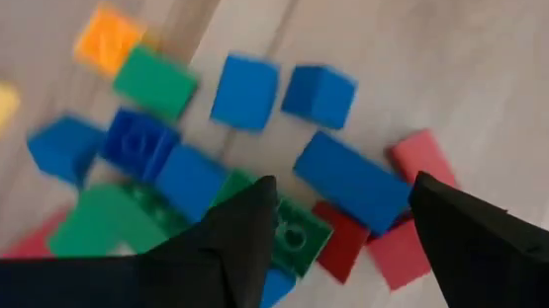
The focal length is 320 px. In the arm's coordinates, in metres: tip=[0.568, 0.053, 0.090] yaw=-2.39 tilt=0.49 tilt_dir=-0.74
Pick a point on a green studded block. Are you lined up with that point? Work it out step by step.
Green studded block: at (297, 235)
Spot straight below the gripper: (336, 182)
Gap right in the picture ≈ -0.021 m
Gap up in the picture ≈ -0.027 m
Picture right, in the arm's axes = (cos(yaw), sin(yaw)) = (cos(-2.39), sin(-2.39)) = (-0.731, -0.683)
Picture up, in the arm's axes = (-sin(yaw), cos(yaw)) = (0.683, -0.731)
Move = gap right × picture right + gap up × picture up = -0.021 × (-0.731, -0.683) + (-0.027) × (0.683, -0.731) = (-0.003, 0.034) m
Target = tip + move = (0.568, 0.053) + (-0.003, 0.034) = (0.565, 0.087) m
Distance to move = √((-0.003)² + 0.034²) = 0.034 m
Lined up (within 0.02 m)? 0.034 ≥ 0.02, so no
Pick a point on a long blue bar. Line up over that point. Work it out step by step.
Long blue bar: at (351, 181)
Spot straight below the gripper: (336, 182)
Gap right in the picture ≈ 0.008 m
Gap up in the picture ≈ 0.002 m
Picture right, in the arm's axes = (cos(yaw), sin(yaw)) = (cos(-2.39), sin(-2.39)) = (-0.731, -0.683)
Picture up, in the arm's axes = (-sin(yaw), cos(yaw)) = (0.683, -0.731)
Move = gap right × picture right + gap up × picture up = 0.008 × (-0.731, -0.683) + 0.002 × (0.683, -0.731) = (-0.004, -0.007) m
Target = tip + move = (0.568, 0.053) + (-0.004, -0.007) = (0.564, 0.046) m
Distance to move = √((-0.004)² + (-0.007)²) = 0.008 m
Lined up before moving (within 0.02 m)? 0.008 < 0.02, so yes
